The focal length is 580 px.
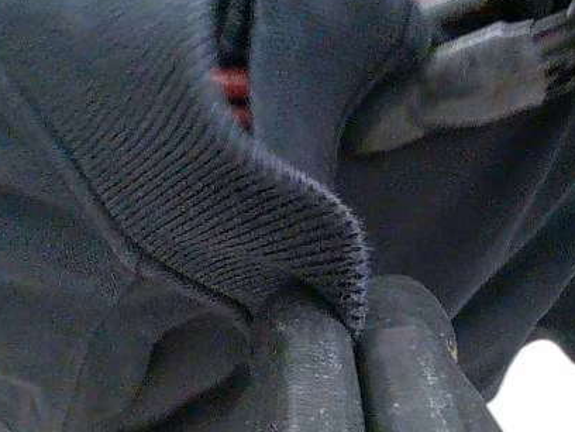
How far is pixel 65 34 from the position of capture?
0.087 m

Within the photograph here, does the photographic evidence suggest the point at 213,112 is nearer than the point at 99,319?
Yes

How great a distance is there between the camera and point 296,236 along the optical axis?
3.08 inches

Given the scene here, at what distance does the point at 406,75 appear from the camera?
16.3 centimetres

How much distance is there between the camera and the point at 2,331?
5.55 inches

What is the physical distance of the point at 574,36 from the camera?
0.161m

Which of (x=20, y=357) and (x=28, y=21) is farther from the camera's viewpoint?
(x=20, y=357)

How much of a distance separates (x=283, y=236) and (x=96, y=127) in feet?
0.105

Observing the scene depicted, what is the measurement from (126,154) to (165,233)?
0.013m

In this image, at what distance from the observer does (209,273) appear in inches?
3.43

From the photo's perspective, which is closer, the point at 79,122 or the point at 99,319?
the point at 79,122

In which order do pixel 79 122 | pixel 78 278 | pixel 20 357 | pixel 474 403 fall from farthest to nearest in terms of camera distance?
pixel 20 357 → pixel 78 278 → pixel 79 122 → pixel 474 403

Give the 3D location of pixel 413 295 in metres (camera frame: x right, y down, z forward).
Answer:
(0.017, 0.011, 0.077)

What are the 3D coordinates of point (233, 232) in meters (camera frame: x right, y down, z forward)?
(-0.008, 0.002, 0.081)

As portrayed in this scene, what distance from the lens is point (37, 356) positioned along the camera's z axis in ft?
0.478

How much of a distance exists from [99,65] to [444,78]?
10.8 centimetres

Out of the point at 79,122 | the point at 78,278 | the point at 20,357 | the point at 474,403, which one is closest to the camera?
the point at 474,403

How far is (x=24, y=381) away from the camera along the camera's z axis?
0.509ft

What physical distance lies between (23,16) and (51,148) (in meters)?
0.020

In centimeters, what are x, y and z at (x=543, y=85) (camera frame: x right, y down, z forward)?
(7.2, -3.7, 16.1)

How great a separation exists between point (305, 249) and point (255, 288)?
12 millimetres

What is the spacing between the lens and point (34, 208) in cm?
10.8
